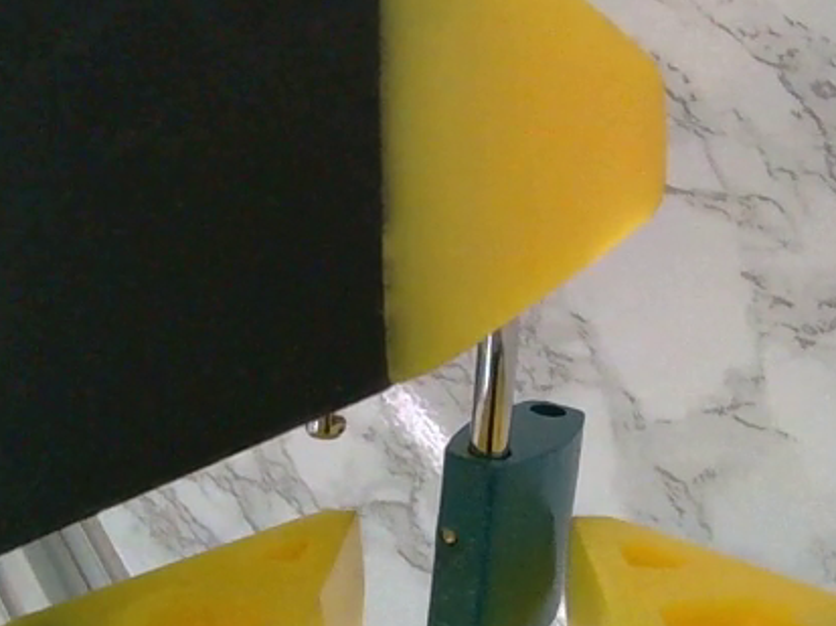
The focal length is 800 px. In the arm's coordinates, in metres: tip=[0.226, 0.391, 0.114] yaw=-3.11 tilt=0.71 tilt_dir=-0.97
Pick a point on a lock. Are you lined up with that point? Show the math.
Lock: at (500, 545)
Going straight down, the gripper lands at: (464, 553)
Error right in the image ≈ 0.006 m
Error up in the image ≈ 0.002 m
Image right, in the arm's axes = (cos(yaw), sin(yaw)) = (cos(-3.11), sin(-3.11)) = (-1.000, -0.032)
Image up, in the arm's axes = (-sin(yaw), cos(yaw)) = (0.032, -1.000)
Move = error right · image right + error up · image up = 0.006 · (-1.000, -0.032) + 0.002 · (0.032, -1.000) = (-0.006, -0.002) m
New position = tip + move = (0.226, 0.391) + (-0.006, -0.002) = (0.220, 0.389) m
Distance to move = √((-0.006)² + (-0.002)²) = 0.006 m
Lined up (within 0.02 m)? 0.006 < 0.02, so yes
